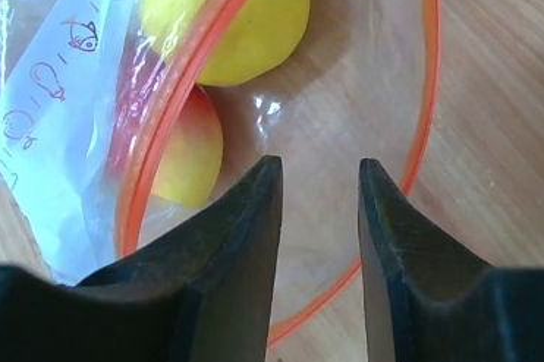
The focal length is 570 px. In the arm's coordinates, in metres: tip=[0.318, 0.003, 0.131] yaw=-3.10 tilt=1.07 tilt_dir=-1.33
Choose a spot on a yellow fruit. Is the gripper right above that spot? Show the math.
Yellow fruit: at (264, 32)
Where the gripper would land: (416, 183)
Gap right in the image ≈ -0.054 m
Gap up in the image ≈ 0.063 m
Image right, in the arm's axes = (cos(yaw), sin(yaw)) = (cos(-3.10), sin(-3.10)) = (-0.999, -0.042)
Image up, in the arm's axes = (-sin(yaw), cos(yaw)) = (0.042, -0.999)
Move = gap right × image right + gap up × image up = -0.054 × (-0.999, -0.042) + 0.063 × (0.042, -0.999) = (0.057, -0.061) m
Target = tip + move = (0.318, 0.003) + (0.057, -0.061) = (0.375, -0.058) m
Distance to move = √(0.057² + (-0.061)²) = 0.083 m
Lined up (within 0.02 m)? 0.083 ≥ 0.02, so no
